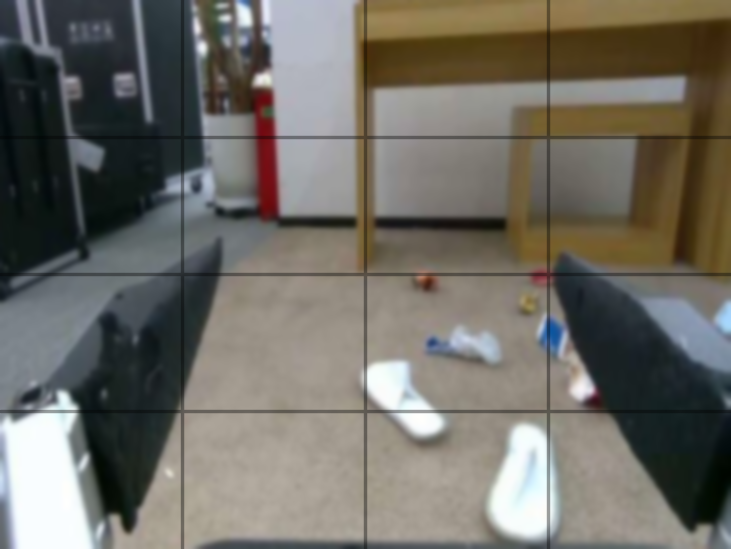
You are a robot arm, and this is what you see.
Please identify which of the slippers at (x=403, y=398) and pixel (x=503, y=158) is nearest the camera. slippers at (x=403, y=398)
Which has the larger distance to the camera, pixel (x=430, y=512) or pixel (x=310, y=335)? pixel (x=310, y=335)
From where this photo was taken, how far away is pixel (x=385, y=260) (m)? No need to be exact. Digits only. 1.8
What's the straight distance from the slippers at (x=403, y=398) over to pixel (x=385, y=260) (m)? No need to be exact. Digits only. 0.9
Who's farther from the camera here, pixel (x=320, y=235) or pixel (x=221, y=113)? pixel (x=221, y=113)
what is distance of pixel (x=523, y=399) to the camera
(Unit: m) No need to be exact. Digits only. 1.0
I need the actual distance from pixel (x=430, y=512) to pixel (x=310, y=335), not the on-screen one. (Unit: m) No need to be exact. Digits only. 0.6
